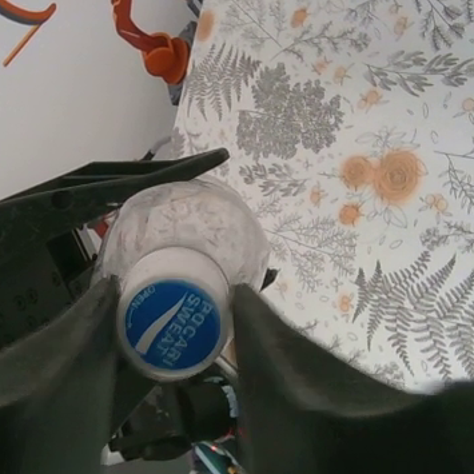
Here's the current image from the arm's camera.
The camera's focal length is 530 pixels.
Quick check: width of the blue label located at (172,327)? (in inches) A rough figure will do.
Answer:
1
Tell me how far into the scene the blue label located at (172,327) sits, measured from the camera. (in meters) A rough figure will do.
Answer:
0.13
